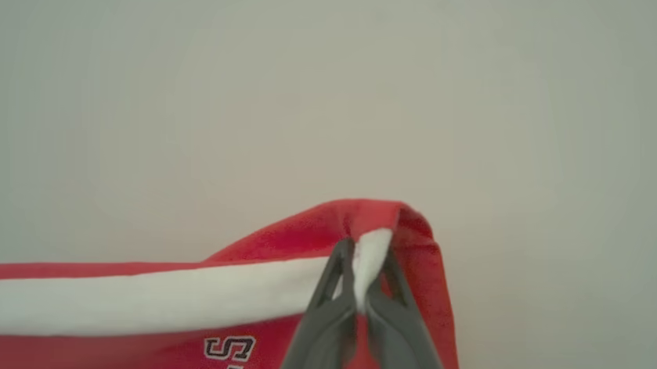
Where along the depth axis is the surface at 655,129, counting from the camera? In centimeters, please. 14.9 cm.
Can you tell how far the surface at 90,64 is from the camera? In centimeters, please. 23.4 cm.
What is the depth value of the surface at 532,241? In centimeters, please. 17.9 cm.
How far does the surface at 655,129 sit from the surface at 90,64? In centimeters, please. 28.8 cm.
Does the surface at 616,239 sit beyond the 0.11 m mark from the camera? Yes.
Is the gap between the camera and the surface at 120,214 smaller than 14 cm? No.
